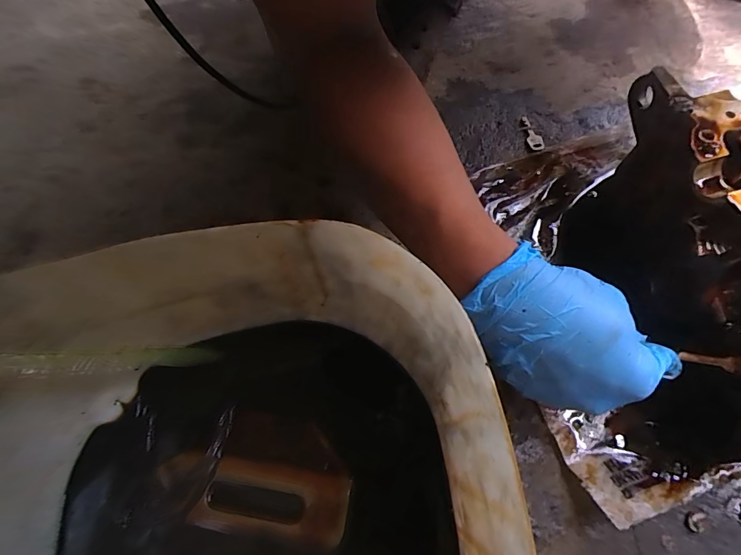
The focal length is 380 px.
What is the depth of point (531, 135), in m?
0.401
